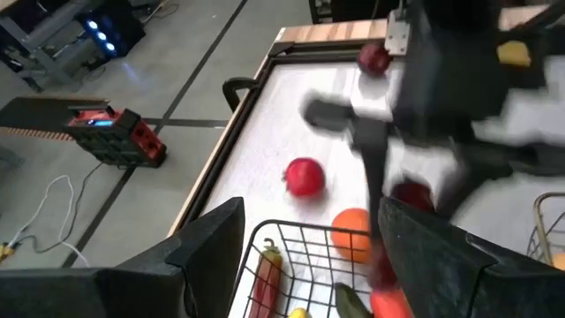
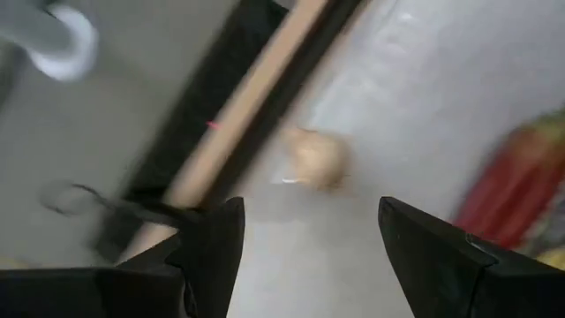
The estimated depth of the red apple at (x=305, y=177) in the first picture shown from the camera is 46.0cm.
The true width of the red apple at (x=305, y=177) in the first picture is 6.5cm.
